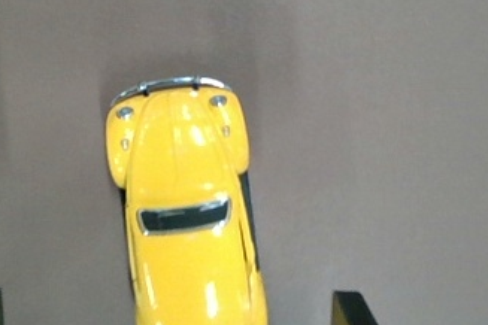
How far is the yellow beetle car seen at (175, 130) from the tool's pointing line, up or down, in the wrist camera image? up 4.7 cm
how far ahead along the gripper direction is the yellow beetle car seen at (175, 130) 2.0 cm
